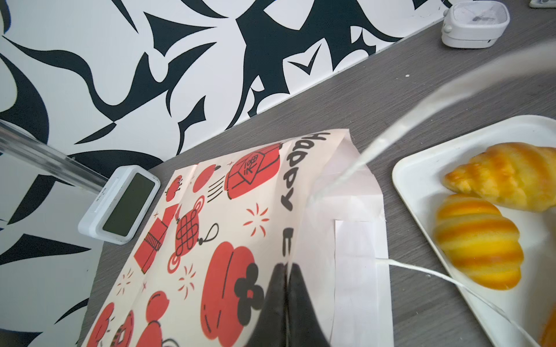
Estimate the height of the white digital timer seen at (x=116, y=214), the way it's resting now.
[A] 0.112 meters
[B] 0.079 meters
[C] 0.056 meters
B
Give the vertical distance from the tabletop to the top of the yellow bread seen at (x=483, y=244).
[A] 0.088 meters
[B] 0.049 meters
B
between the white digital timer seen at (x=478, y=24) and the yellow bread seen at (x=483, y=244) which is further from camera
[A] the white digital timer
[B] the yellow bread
A
